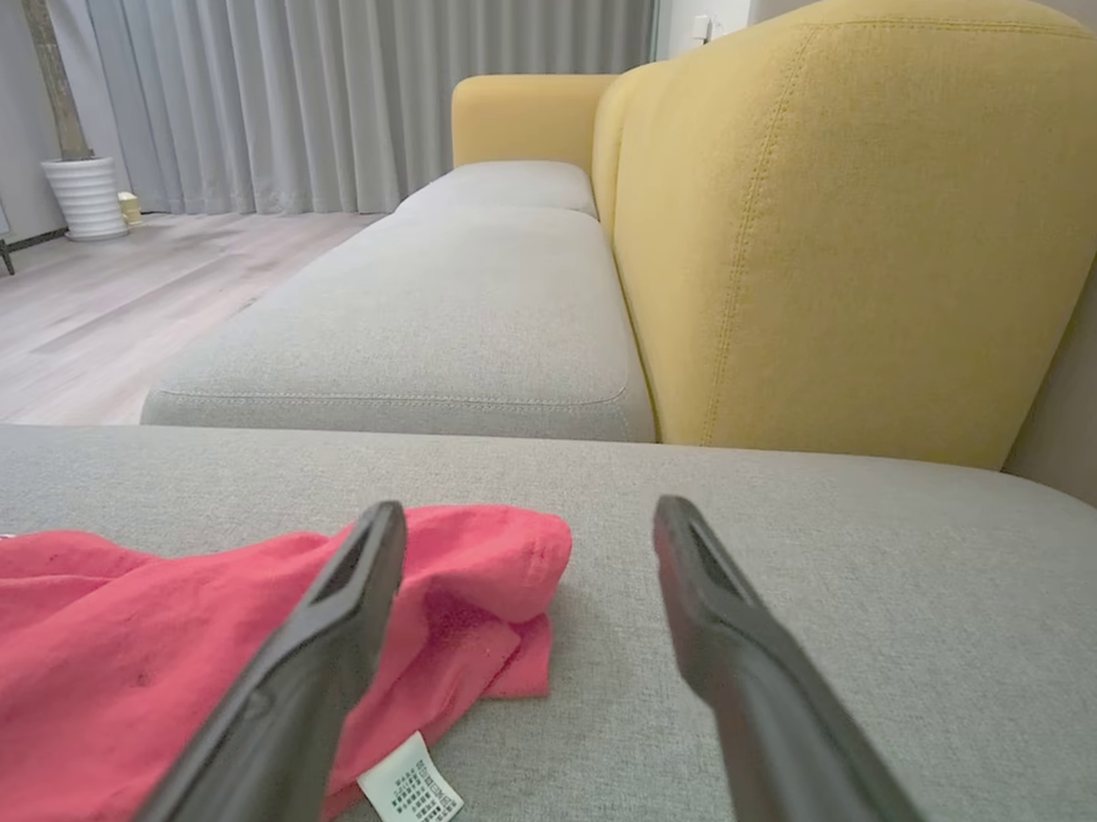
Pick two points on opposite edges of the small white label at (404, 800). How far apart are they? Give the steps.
True span ~ 2.4 cm
Edge pixels: (380, 816), (442, 776)
Span in the image = sqrt((442 - 380)**2 + (816 - 776)**2) = 74 px
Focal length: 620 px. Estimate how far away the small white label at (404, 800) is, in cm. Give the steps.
Distance from the camera = focal length * true span / span in the image = 620 * 2.4 / 74 = 20.1 cm
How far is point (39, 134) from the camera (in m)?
2.911
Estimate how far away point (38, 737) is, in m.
0.198
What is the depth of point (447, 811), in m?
0.215
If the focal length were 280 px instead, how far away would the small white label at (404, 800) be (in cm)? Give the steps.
Distance from the camera = focal length * true span / span in the image = 280 * 2.4 / 74 = 9.1 cm
